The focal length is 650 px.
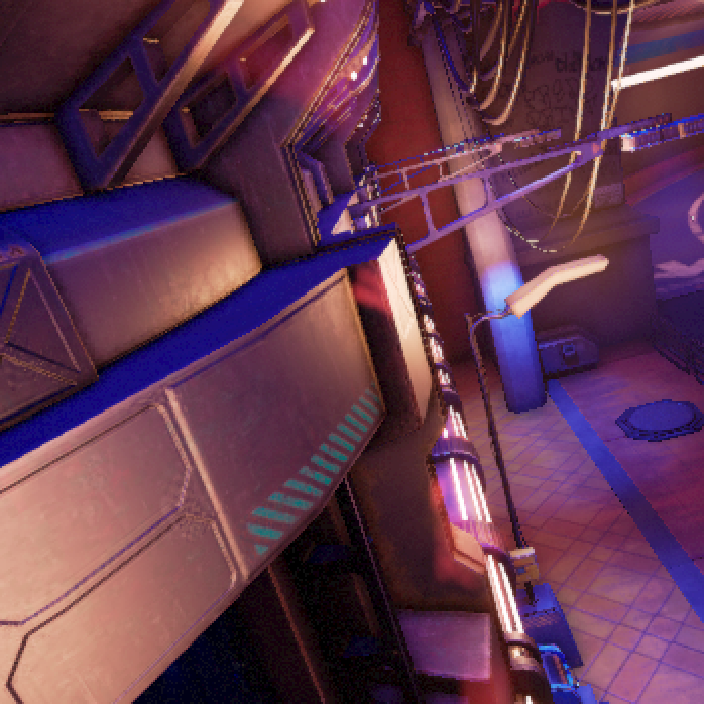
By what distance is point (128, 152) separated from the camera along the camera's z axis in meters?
2.21

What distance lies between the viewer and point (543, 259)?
806 inches

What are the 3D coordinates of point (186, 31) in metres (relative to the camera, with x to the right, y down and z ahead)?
(-0.52, -1.04, 2.28)

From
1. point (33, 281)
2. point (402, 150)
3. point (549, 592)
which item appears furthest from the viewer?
point (402, 150)

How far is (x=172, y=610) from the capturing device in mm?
1655

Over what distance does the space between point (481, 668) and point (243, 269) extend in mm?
2370

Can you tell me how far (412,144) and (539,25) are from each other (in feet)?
17.4

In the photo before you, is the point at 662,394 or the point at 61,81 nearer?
the point at 61,81

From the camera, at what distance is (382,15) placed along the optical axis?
69.9 ft

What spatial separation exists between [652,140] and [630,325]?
56.6 ft

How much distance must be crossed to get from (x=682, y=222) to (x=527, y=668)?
3853 cm

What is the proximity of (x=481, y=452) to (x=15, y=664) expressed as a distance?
1631 cm

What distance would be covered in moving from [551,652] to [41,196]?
8.83m

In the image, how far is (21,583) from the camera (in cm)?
138

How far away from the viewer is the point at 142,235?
89.6 inches

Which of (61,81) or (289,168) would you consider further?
(289,168)

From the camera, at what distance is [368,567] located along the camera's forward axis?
279cm

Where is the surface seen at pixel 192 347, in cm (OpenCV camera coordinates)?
(-45, 0, 195)

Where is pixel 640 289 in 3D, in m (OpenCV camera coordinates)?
(9.72, -2.04, 20.86)

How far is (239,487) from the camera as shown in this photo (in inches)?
73.5

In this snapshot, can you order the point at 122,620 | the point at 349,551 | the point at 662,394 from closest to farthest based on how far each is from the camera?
the point at 122,620
the point at 349,551
the point at 662,394

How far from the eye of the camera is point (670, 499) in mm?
12650
